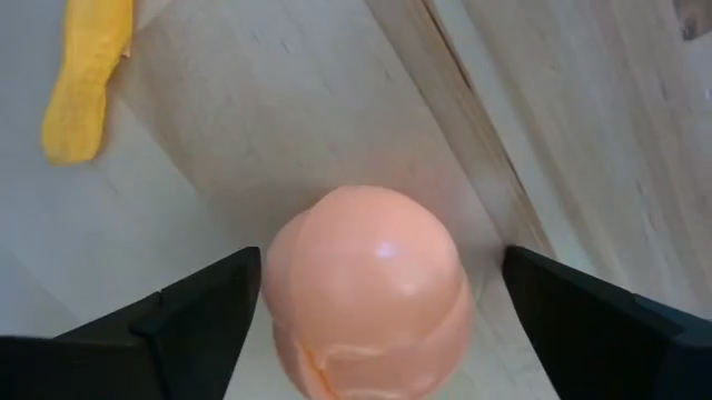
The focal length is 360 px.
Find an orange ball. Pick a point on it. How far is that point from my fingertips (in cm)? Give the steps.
Where the fingertips would meet: pixel (392, 266), depth ~ 11.0 cm
Orange ball: pixel (369, 298), depth ~ 7.7 cm
Forward = object depth - fingertip depth = 7.7 - 11.0 = -3.3 cm
Right of the fingertips ~ -0.8 cm
Down from the fingertips ~ 0.1 cm
Distance = sqrt(forward**2 + right**2 + down**2) = sqrt((-3.3)**2 + (-0.8)**2 + 0.1**2) = 3.4 cm
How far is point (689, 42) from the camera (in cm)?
8.2
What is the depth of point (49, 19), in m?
0.10
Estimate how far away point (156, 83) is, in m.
0.10
